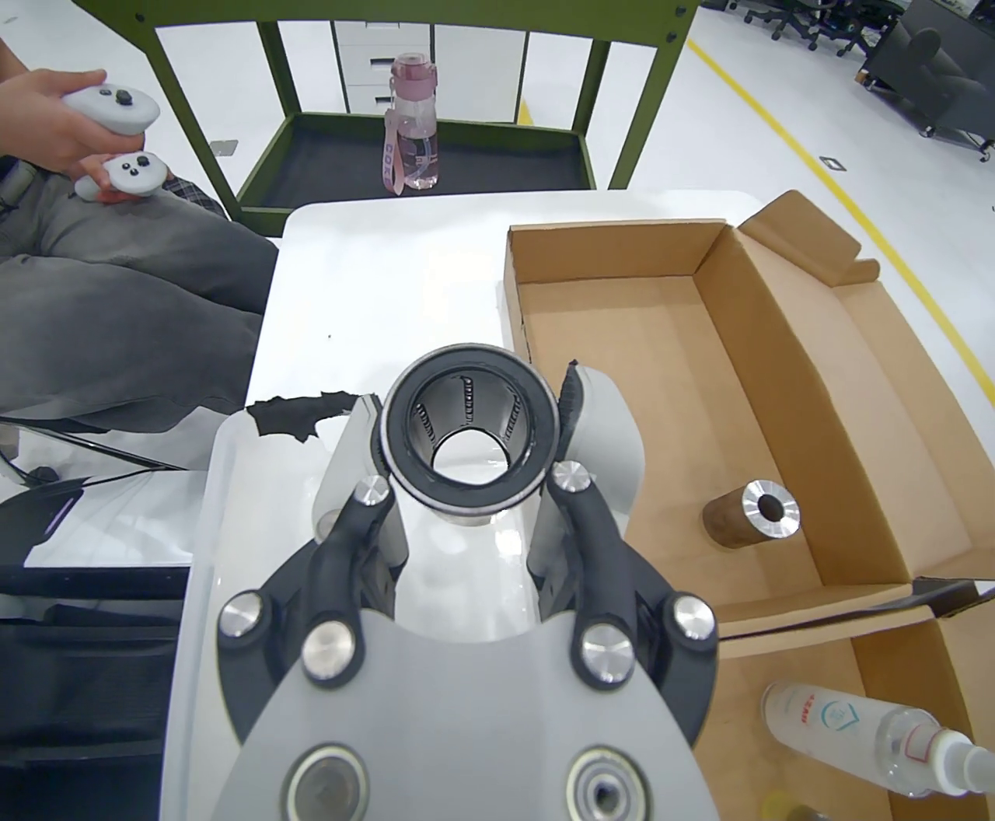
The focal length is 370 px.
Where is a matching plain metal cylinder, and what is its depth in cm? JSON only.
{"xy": [758, 511], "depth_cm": 23.0}
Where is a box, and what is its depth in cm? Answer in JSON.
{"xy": [755, 349], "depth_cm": 31.5}
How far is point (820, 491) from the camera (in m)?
0.258
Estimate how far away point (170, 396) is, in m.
0.476
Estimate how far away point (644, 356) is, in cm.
34.3
